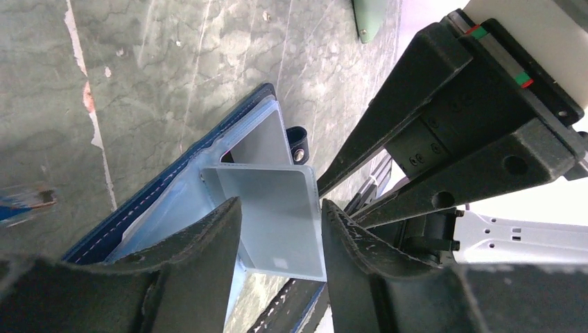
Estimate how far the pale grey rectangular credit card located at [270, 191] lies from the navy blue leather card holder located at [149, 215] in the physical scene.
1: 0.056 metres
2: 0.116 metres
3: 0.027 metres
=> 1
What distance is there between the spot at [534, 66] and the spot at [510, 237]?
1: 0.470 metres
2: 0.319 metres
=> 2
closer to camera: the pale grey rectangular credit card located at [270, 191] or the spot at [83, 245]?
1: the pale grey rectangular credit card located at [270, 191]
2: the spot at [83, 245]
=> 2
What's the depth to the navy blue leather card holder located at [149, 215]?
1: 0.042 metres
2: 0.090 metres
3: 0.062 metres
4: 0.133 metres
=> 4
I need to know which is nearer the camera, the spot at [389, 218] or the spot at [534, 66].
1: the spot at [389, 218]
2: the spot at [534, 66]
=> 2
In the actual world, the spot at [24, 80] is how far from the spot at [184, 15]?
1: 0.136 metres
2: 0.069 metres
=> 2
